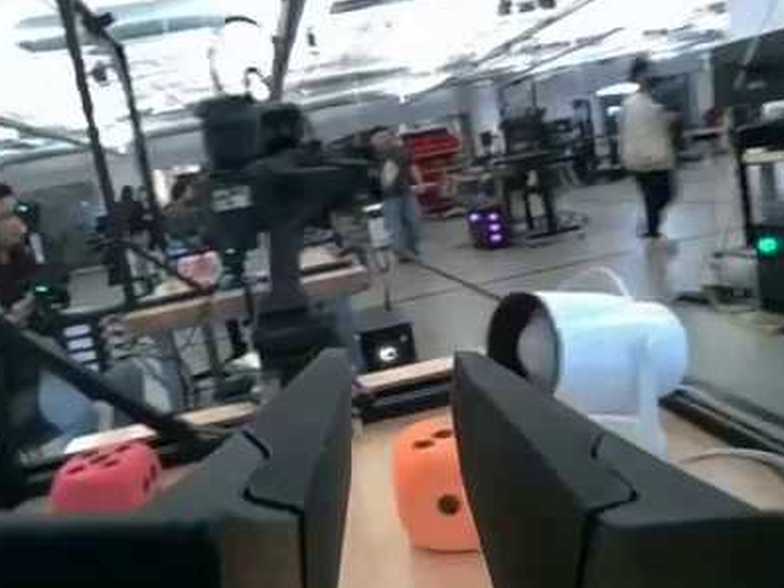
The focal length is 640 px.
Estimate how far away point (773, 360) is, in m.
2.816
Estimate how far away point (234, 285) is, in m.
2.056
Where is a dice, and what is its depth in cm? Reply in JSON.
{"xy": [433, 508], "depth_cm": 48.3}
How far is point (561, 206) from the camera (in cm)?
604.0
